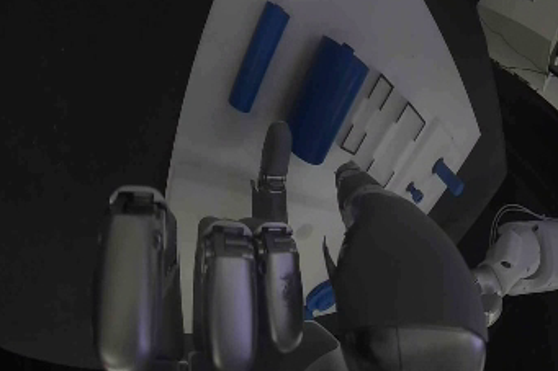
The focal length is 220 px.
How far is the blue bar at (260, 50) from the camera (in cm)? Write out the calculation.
Actual size ≈ 5.2 cm
Edge pixels: (236, 109), (279, 7)
Apparent size = √((279 - 236)² + (109 - 7)²) = 111 px
Depth = focal length × actual size / apparent size = 220 × 5.2 / 111 = 10.3 cm
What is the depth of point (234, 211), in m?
0.164
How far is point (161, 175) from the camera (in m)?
0.137
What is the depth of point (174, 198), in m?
0.137
